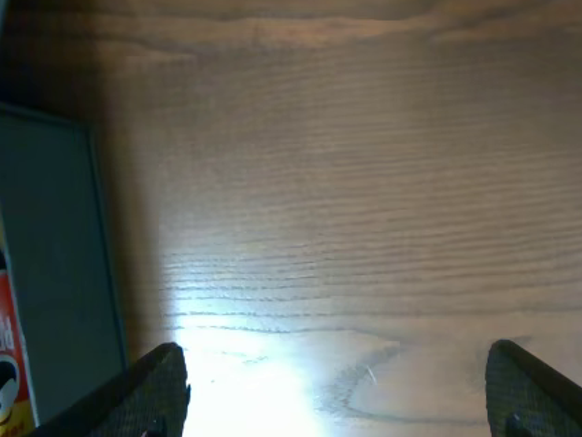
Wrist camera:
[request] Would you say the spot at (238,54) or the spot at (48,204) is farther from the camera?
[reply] The spot at (238,54), by depth.
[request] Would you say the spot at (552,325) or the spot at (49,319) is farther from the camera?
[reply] The spot at (552,325), by depth.
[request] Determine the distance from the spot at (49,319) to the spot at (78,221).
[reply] Estimated: 5.5 centimetres.
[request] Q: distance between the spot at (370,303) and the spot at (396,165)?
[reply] It comes to 8.4 centimetres.
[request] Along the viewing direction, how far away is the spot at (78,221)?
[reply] The camera is 24.6 centimetres from the spot at (78,221).
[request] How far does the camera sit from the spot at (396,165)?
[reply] Roughly 25.7 centimetres.
